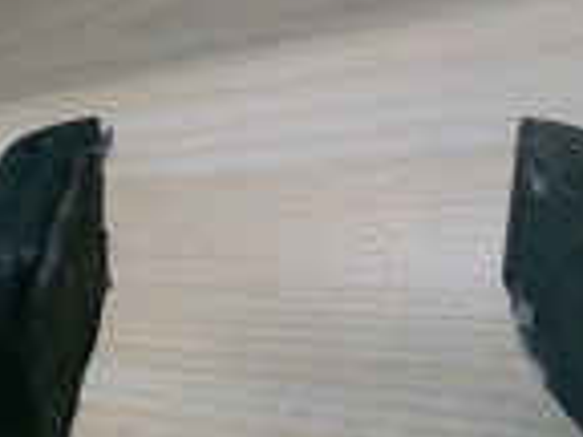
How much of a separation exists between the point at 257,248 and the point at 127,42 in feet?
0.32

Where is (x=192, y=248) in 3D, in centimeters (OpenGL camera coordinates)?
(-2.1, -0.6, -18.2)

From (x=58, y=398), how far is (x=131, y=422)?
8.5cm

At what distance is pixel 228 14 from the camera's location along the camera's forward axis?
8.68 inches

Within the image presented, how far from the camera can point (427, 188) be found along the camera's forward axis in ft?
0.51

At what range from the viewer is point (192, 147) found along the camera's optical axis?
20.0cm

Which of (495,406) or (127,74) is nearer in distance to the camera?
(495,406)

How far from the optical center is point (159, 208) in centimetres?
19.5

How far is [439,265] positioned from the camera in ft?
0.48

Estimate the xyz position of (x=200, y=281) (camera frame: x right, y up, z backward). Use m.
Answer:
(-0.018, -0.012, -0.175)

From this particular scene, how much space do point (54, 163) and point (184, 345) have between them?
0.08m

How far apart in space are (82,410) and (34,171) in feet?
0.32

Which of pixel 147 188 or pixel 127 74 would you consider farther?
pixel 127 74

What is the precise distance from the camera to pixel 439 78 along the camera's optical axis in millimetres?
168

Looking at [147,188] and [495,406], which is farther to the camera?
[147,188]

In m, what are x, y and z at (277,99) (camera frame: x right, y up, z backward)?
(-0.003, 0.026, -0.192)

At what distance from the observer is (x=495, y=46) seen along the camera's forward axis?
16.4 centimetres

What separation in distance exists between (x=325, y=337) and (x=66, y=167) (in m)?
0.07

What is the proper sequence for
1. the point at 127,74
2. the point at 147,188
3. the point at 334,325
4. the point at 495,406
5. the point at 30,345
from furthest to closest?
the point at 127,74 → the point at 147,188 → the point at 334,325 → the point at 495,406 → the point at 30,345

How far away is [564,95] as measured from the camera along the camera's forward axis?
150 mm

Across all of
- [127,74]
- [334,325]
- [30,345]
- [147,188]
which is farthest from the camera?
[127,74]

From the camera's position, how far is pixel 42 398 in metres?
0.08
